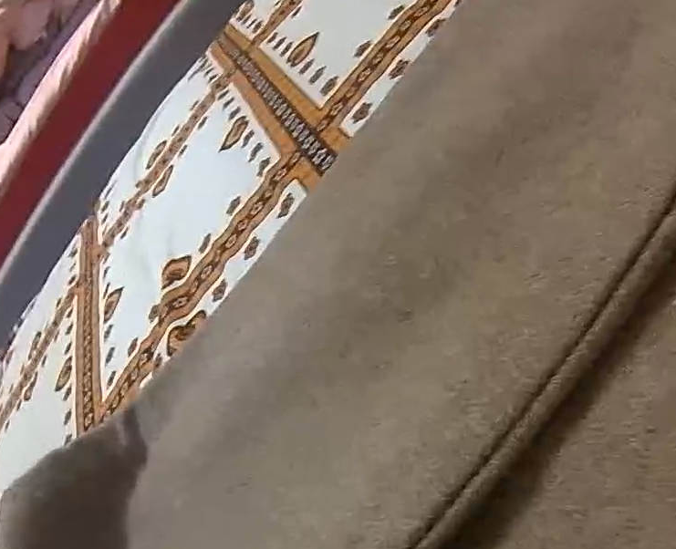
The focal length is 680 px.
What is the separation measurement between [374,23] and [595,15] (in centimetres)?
16.5

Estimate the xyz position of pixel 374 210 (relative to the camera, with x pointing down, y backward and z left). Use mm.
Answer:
(-19, -195, -10)

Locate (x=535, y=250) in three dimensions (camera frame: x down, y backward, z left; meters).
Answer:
(-0.006, -0.146, -0.043)

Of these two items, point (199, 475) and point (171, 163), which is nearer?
point (199, 475)

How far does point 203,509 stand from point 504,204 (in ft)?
0.391

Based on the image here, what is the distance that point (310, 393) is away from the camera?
6.98 inches

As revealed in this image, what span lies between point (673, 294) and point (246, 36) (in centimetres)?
43.7

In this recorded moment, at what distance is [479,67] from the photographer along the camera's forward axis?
0.689 feet

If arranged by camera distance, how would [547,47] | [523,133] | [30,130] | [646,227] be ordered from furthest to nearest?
[30,130] → [547,47] → [523,133] → [646,227]

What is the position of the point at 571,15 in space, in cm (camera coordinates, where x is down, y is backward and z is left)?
(-8.2, -19.0, -6.9)

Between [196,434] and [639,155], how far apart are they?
0.501 feet

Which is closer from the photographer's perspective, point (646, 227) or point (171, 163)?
point (646, 227)

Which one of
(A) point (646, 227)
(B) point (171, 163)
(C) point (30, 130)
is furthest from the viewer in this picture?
(C) point (30, 130)

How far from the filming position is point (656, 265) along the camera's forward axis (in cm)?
12.8

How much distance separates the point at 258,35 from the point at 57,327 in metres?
0.269

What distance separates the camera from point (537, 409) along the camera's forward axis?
12.5 centimetres

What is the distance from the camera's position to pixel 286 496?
0.164 m

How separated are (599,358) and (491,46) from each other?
0.125 meters

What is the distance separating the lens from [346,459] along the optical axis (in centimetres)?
15.5

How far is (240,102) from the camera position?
0.419 metres

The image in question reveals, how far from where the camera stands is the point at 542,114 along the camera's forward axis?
16.7 cm

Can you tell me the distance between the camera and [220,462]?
19.2cm

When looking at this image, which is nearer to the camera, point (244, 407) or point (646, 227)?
point (646, 227)
